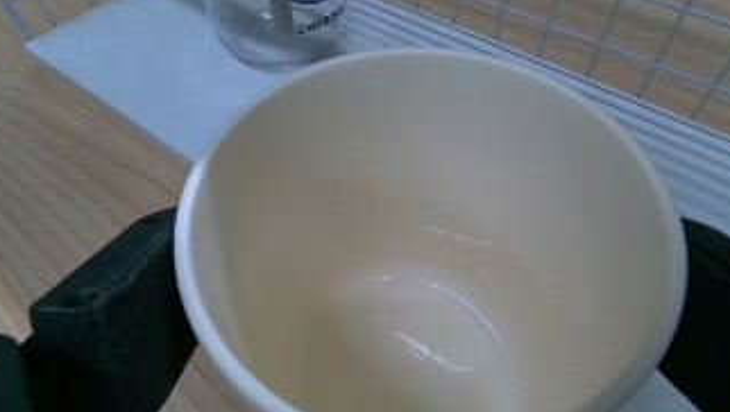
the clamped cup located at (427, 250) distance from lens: 15.0 cm
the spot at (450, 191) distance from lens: 13.2 cm
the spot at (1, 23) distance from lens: 31.2 cm
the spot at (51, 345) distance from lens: 6.3 cm
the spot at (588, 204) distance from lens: 9.7 cm
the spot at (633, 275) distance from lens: 8.3 cm
